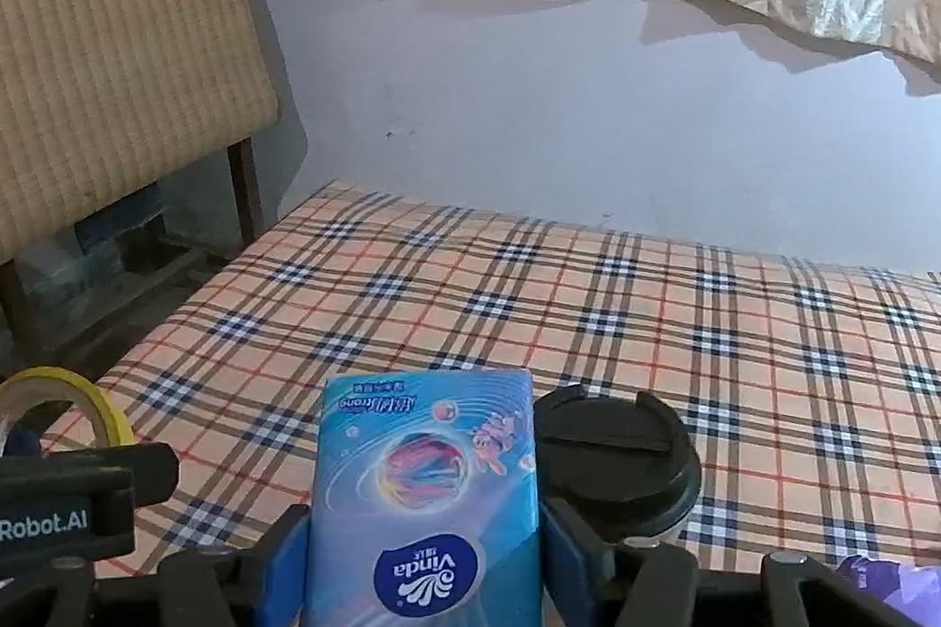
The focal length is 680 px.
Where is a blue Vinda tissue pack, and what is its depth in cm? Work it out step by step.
Pixel: (429, 519)
Edge pixels: (308, 526), (539, 522)
Size in the image = √((539 - 308)² + (526 - 522)²) = 231 px
Actual size ≈ 4.5 cm
Depth = focal length · actual size / size in the image = 680 · 4.5 / 231 = 13.2 cm
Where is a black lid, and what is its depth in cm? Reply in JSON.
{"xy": [615, 456], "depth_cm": 25.5}
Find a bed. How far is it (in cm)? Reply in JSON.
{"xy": [692, 338], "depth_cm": 51.3}
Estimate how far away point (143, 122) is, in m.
0.85
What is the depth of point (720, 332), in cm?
51.6
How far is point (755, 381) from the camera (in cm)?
46.6
